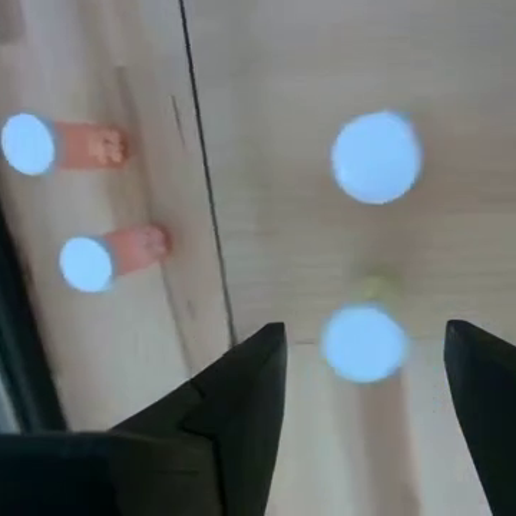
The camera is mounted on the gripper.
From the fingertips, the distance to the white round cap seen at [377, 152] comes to 5.6 cm.
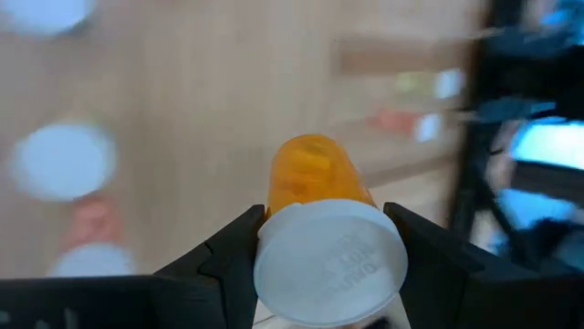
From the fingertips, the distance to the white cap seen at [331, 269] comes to 3.0 cm.
